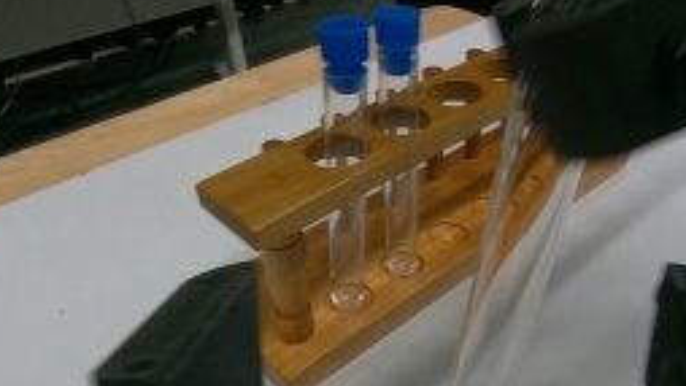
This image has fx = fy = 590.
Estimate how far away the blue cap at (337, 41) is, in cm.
18.4
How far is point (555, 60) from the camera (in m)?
0.086
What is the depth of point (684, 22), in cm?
8.0
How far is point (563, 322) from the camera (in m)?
0.258
